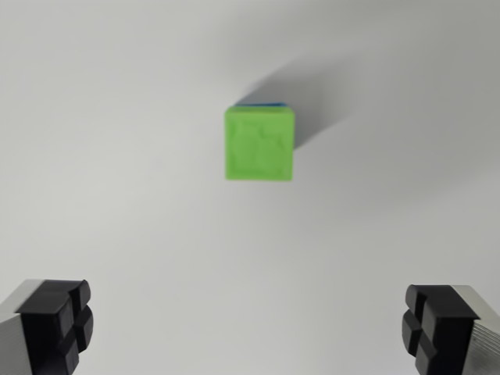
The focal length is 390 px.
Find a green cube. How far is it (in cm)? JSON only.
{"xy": [259, 130], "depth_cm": 30.6}
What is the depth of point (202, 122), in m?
0.409
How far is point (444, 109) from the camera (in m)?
0.402
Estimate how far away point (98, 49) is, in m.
0.390
